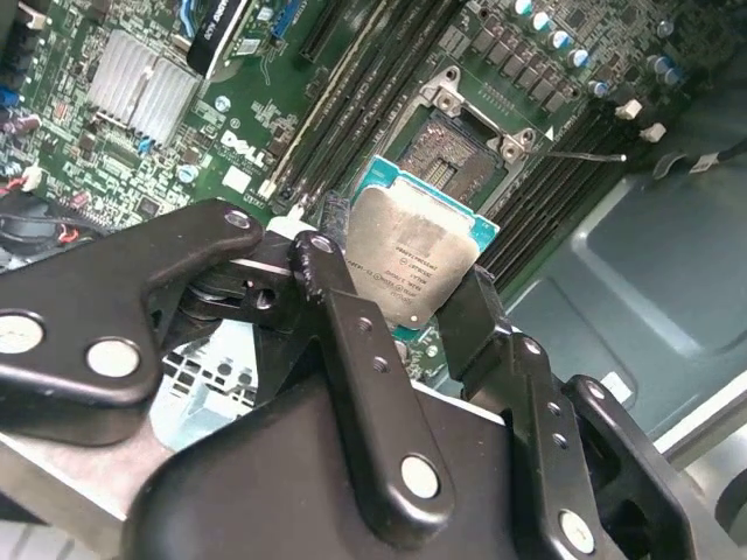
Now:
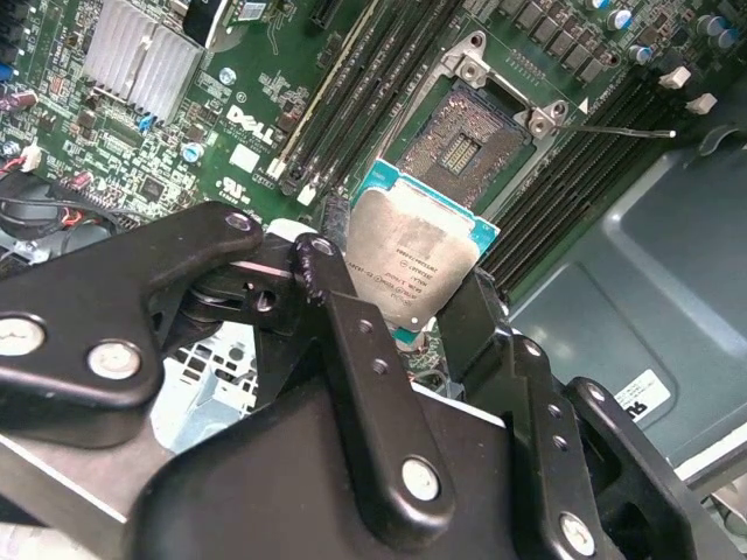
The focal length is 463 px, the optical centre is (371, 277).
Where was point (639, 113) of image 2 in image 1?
[599, 141]
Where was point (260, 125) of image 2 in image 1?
[252, 149]
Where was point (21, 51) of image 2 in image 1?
[28, 79]
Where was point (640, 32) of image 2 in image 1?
[596, 69]
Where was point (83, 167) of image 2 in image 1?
[82, 187]
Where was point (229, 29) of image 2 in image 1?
[227, 62]
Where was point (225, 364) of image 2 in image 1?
[214, 379]
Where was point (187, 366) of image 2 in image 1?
[176, 380]
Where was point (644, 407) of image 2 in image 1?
hidden
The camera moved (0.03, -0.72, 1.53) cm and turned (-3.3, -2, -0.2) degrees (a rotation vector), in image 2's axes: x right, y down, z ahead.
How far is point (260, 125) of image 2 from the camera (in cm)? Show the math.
In image 1: (252, 149)
Lens distortion: small
Without the rotation = (252, 149) rotated by (3.3, 2, 0.2) degrees = (268, 121)
Disparity in x = 268 - 260 = 8 px, too small to triangulate
Depth by eye ≈ 24.6 cm
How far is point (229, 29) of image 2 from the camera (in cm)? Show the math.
In image 1: (227, 62)
Lens distortion: small
Without the rotation = (227, 62) rotated by (3.3, 2, 0.2) degrees = (241, 31)
Disparity in x = 241 - 229 = 12 px
Pixels from centre = 241 - 371 = -130 px
Depth = (focal length * move right - pixels from centre * move ahead) / disparity = (463 * 0.03 - (-130) * 1.53) / 12 = (13.89 - (-198.9)) / 12 = 212.79 / 12 = 17.7 cm
